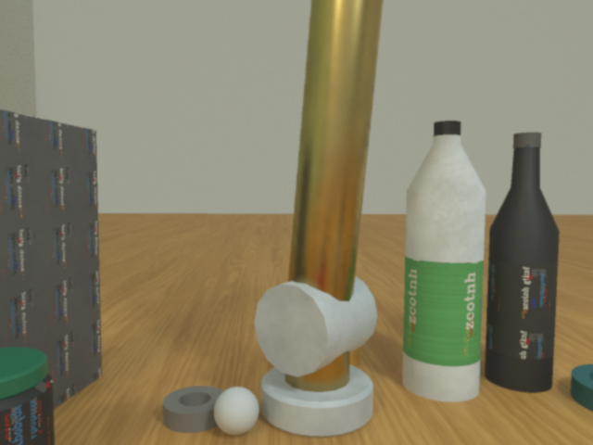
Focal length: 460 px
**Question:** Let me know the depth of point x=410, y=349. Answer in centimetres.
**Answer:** 53.4

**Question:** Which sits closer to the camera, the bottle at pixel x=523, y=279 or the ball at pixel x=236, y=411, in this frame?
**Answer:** ball

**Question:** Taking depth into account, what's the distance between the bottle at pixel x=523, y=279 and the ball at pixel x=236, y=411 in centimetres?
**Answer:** 34.8

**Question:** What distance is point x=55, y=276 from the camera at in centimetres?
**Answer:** 48.4

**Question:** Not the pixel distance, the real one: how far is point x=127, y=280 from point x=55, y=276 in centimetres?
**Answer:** 72.3

